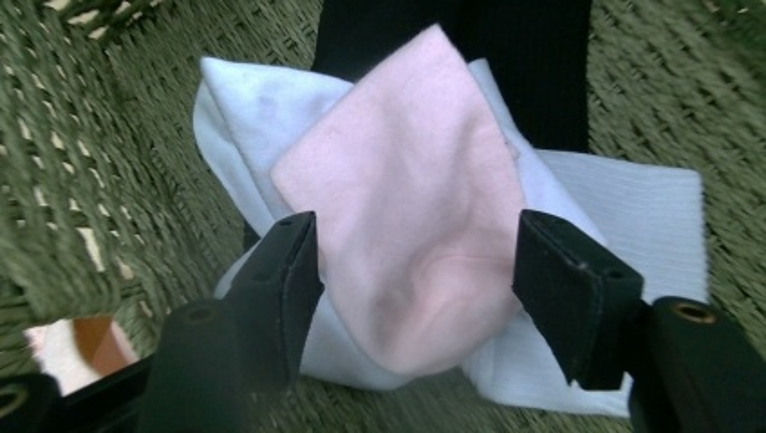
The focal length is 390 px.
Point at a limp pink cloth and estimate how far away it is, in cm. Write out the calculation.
Pixel: (400, 166)
Edge pixels: (351, 93), (483, 339)
Span in pixels = √((483 - 351)² + (339 - 93)²) = 279 px
Physical span ≈ 9.6 cm
Depth = focal length · physical span / span in pixels = 390 · 9.6 / 279 = 13.4 cm
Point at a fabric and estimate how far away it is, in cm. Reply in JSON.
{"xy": [653, 193], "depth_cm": 15.2}
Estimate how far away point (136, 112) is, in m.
0.196
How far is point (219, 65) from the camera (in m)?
0.151
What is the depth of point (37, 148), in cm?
12.1
